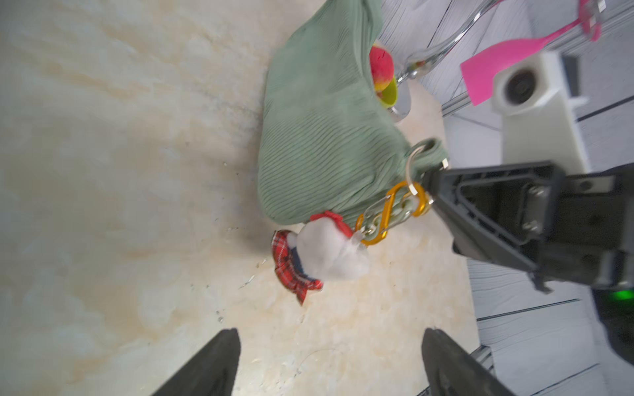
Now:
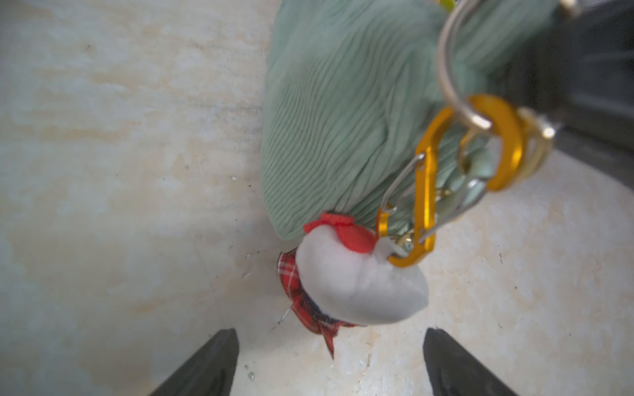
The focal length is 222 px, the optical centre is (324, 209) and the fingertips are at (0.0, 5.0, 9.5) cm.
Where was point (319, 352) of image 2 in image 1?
[271, 309]
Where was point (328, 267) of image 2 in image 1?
[328, 240]
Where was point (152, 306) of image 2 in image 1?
[144, 253]
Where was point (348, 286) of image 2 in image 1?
[335, 253]
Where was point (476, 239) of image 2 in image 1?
[379, 250]
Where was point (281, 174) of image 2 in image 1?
[288, 178]
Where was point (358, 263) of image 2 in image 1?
[343, 242]
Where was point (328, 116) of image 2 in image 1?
[341, 159]
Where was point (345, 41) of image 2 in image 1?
[362, 128]
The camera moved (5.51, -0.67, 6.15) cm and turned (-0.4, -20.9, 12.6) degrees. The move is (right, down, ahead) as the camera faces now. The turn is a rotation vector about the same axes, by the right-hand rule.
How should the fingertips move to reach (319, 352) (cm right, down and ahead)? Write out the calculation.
Match in image 1: (271, 309)
Lens distortion: small
With the camera's turn undone = (271, 309) rotated by (0.4, 20.9, -12.6) degrees = (375, 307)
Shift in x = 375 − 319 = 56 px
Pixels from centre = 375 − 324 = 51 px
Depth = (focal length × move right − pixels from centre × move ahead) ÷ shift = (222 × 5.51 − 51 × 6.15) ÷ 56 = (1223.22 − 313.65) ÷ 56 = 909.57 ÷ 56 = 16.2 cm
Right of the camera ≈ -0.4 cm
Down from the camera ≈ 9.7 cm
Offset = (right, down, depth) − fingertips = (-0.4, 9.7, 16.2) − (0.0, 5.0, 9.5) = (-0.4, 4.7, 6.7) cm
Would the fingertips close on that exact spot? no
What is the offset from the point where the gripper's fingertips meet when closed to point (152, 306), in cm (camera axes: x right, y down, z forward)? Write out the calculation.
Match in image 1: (144, 253)
Lens distortion: small
With the camera's turn undone = (144, 253) rotated by (0.4, 20.9, -12.6) degrees = (261, 267)
Shift in x = 261 − 152 = 109 px
Pixels from centre = 261 − 324 = -63 px
Depth = (focal length × move right − pixels from centre × move ahead) ÷ shift = (222 × 5.51 − (-63) × 6.15) ÷ 109 = (1223.22 − (-387.45)) ÷ 109 = 1610.67 ÷ 109 = 14.8 cm
Right of the camera ≈ -11.6 cm
Down from the camera ≈ 6.0 cm
Offset = (right, down, depth) − fingertips = (-11.6, 6.0, 14.8) − (0.0, 5.0, 9.5) = (-11.6, 1.0, 5.3) cm
Would the fingertips close on that exact spot? no
